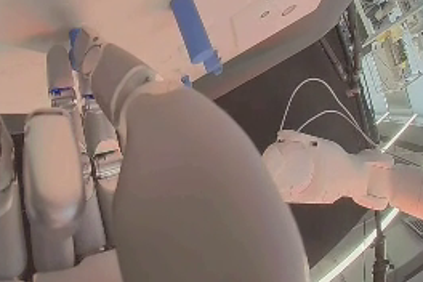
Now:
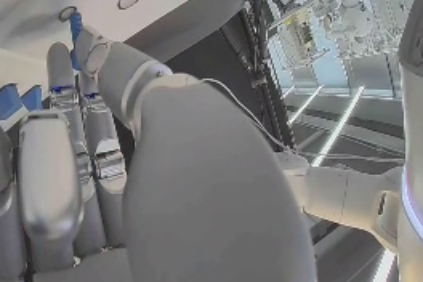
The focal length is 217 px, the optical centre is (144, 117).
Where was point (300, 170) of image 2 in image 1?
[387, 164]
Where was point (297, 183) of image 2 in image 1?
[383, 173]
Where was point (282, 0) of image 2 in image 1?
[376, 15]
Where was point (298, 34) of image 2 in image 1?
[393, 53]
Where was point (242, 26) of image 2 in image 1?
[339, 39]
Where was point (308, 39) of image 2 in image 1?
[402, 59]
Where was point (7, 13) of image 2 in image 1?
[247, 8]
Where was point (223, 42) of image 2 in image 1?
[322, 53]
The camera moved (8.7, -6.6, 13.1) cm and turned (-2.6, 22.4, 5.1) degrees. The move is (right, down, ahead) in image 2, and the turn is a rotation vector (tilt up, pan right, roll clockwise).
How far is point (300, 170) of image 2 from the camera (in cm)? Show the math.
In image 1: (387, 164)
Lens distortion: too large to triangulate
Depth by eye ≈ 38.2 cm
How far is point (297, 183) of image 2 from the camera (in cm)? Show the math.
In image 1: (383, 173)
Lens distortion: too large to triangulate
Depth by eye ≈ 37.7 cm
